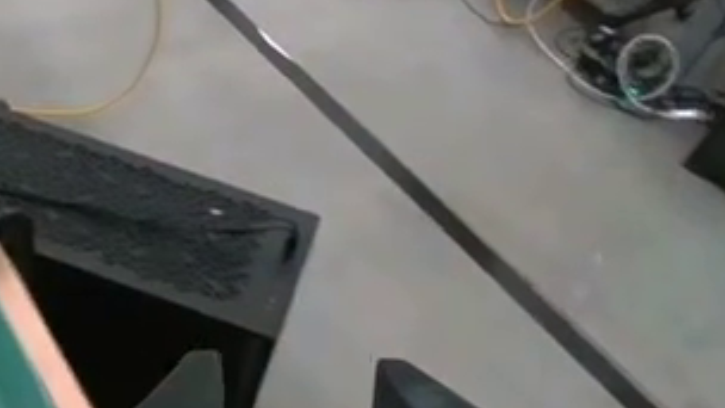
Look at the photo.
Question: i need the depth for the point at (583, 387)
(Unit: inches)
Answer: Approx. 72.0 inches

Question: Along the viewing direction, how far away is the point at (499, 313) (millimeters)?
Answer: Approx. 1939 millimeters

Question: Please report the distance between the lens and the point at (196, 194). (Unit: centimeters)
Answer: Approx. 110.9 centimeters

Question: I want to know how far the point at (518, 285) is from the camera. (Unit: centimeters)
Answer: Approx. 202.7 centimeters

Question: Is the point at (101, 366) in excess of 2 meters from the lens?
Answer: Nope

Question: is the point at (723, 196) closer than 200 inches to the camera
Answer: Yep

